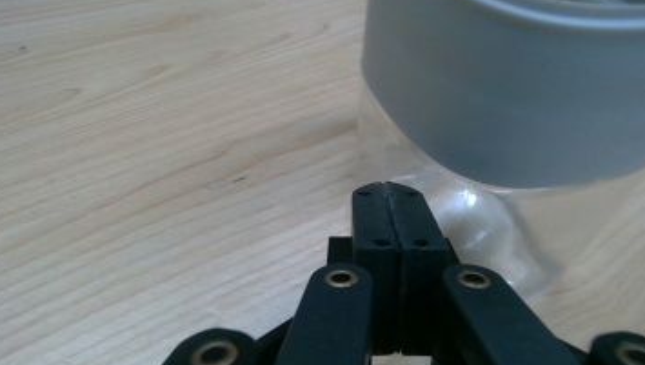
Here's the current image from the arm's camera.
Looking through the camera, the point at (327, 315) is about 6.4 centimetres away.
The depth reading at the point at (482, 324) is 5.9 centimetres.
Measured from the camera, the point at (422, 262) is 8.2 centimetres away.
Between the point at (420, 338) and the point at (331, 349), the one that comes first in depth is the point at (331, 349).
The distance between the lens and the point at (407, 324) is 8.4 centimetres.
